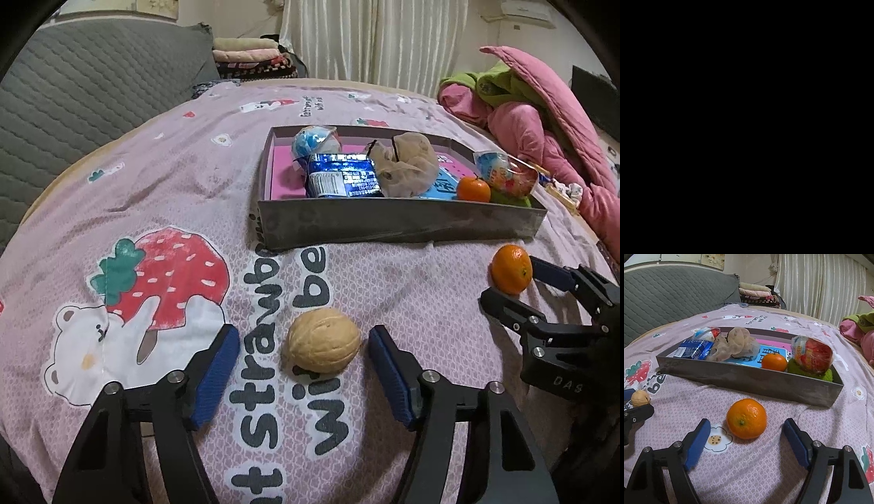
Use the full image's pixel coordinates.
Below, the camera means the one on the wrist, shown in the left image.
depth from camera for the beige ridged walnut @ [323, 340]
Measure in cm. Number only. 9.7
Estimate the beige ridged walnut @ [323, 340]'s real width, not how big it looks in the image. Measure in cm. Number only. 3.4
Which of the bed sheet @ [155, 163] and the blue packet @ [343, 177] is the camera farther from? bed sheet
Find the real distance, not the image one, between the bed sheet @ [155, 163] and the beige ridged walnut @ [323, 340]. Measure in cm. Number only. 33.6
